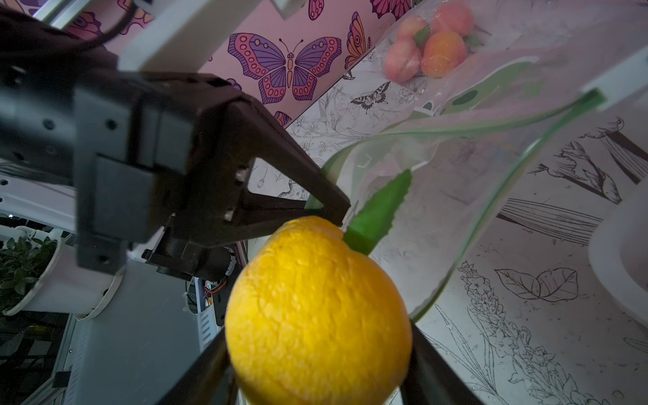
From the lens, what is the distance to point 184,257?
0.359 meters

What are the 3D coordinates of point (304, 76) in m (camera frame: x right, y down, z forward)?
(-0.038, -0.317, 0.630)

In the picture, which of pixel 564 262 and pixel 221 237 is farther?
pixel 564 262

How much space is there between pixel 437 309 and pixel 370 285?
25.2 centimetres

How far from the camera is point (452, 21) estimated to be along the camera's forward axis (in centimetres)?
40.3

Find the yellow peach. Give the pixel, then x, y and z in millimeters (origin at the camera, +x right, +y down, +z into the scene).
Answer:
[316,308], at (-1, 30, 67)

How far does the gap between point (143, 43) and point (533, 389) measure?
35.8 cm

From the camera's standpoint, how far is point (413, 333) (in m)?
0.080

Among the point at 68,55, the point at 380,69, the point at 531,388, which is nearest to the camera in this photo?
the point at 68,55

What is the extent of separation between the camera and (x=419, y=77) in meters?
0.459

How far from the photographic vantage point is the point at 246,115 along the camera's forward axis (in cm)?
9.1

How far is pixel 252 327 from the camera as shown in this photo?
6.7 centimetres

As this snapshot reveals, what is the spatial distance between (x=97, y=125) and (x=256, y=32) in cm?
57.8

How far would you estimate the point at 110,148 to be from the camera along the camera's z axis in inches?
2.52

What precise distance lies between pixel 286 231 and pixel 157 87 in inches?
2.37

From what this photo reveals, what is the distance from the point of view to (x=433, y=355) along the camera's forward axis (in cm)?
7.1

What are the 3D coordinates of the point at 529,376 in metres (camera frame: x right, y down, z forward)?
(0.198, 0.155, 0.213)

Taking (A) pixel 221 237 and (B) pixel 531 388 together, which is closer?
(A) pixel 221 237
